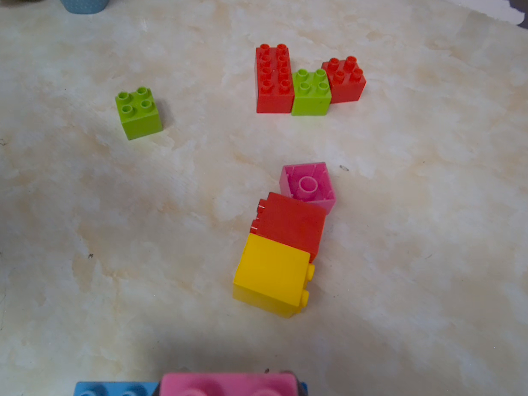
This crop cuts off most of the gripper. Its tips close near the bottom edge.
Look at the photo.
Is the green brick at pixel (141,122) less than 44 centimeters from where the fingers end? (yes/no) Yes
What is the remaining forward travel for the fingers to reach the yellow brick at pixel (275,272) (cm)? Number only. 7.7
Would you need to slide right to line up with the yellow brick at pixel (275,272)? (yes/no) Yes
